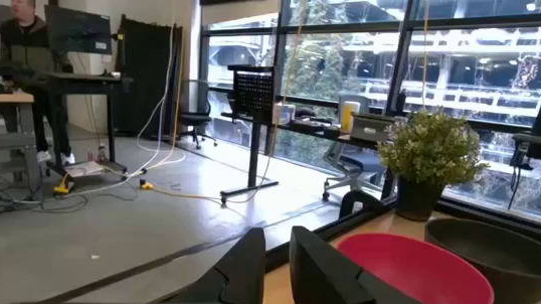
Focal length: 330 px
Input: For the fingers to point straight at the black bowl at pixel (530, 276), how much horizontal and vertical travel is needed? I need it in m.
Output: 0.292 m right, 0.155 m down
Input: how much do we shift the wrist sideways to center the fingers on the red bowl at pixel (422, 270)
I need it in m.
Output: 0.200 m right
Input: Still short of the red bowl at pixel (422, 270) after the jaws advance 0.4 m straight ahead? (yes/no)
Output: no
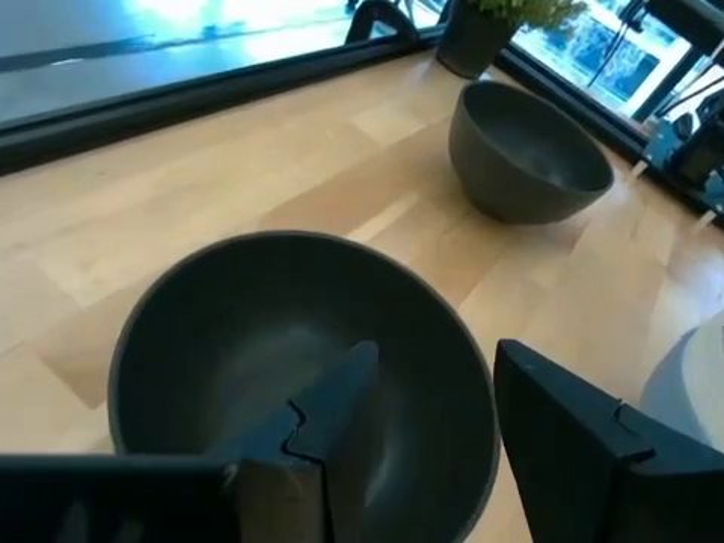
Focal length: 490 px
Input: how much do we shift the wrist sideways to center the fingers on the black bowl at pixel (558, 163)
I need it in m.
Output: 0.154 m right
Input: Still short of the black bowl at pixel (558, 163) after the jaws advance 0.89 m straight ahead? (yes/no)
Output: no
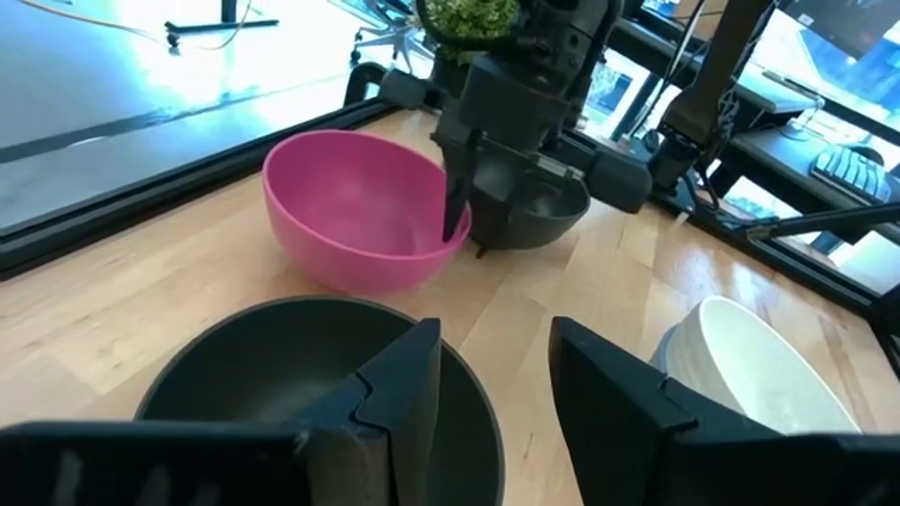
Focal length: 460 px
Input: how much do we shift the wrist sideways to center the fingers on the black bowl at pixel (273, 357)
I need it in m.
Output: 0.105 m left
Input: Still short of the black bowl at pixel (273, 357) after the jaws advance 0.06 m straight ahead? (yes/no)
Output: yes
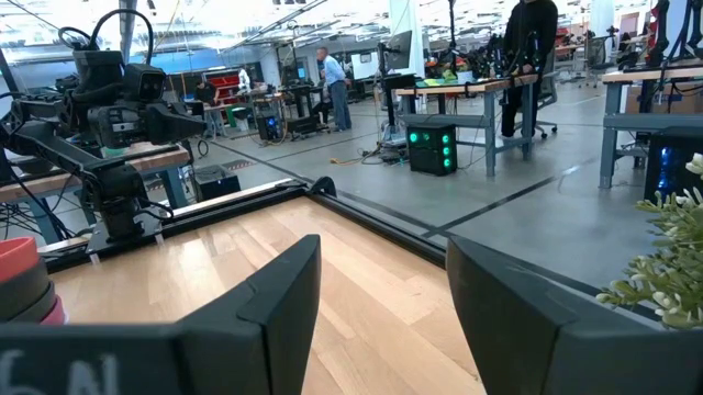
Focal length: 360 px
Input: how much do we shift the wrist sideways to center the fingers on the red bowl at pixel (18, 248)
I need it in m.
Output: 0.251 m left
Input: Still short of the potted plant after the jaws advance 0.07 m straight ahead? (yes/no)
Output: no
